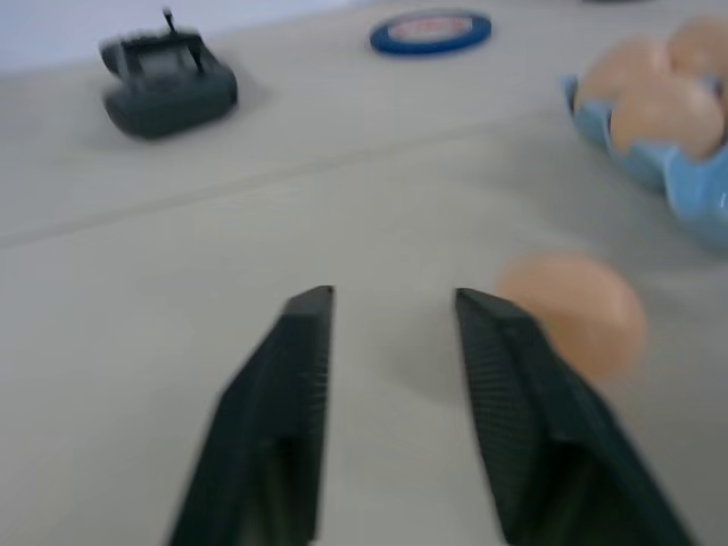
Q: What distance is the surface at x=579, y=291 from the camera at (inches)? A rough figure will do.
A: ~6 in.
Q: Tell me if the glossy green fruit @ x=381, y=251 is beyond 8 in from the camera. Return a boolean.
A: Can't see any glossy green fruit.
Q: Work out how far the surface at x=622, y=118 is from the camera's viewpoint. Give it in inches. A rough figure will do.
A: ~8 in.
